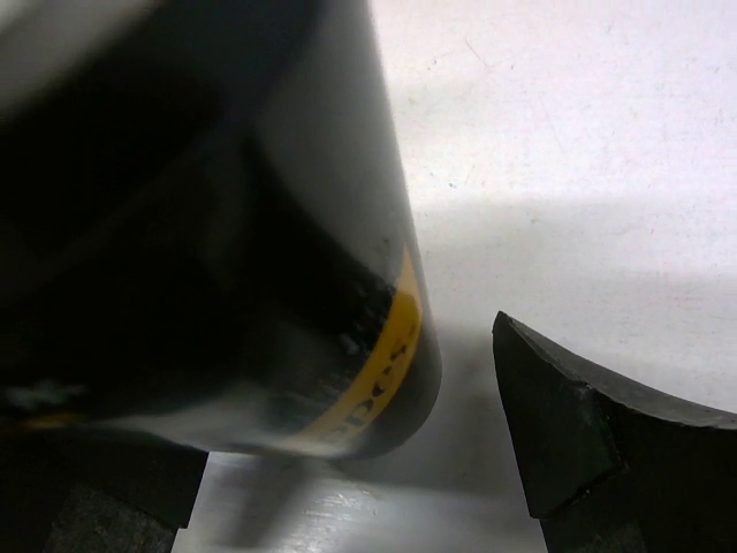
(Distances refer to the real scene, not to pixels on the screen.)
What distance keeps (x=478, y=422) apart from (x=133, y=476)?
0.322 feet

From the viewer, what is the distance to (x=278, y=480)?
148mm

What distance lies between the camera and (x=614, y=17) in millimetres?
199

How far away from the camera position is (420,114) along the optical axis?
0.197 meters

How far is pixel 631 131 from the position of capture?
175 millimetres

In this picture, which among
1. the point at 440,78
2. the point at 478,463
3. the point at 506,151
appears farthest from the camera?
the point at 440,78

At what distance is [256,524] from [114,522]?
0.069m

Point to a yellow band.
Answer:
[389,357]

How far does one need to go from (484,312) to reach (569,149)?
0.076 metres

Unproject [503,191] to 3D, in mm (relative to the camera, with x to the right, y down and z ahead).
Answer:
(49, -32, 175)

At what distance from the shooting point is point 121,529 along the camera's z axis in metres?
0.087

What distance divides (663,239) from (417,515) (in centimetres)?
12.4

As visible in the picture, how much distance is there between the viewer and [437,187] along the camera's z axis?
0.595 feet

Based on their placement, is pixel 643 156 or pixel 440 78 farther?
pixel 440 78

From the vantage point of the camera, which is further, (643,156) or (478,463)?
(643,156)

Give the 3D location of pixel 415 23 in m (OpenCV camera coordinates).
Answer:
(0.018, -0.123, 0.220)

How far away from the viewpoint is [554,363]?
100 mm

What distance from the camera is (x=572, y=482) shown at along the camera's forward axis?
88mm
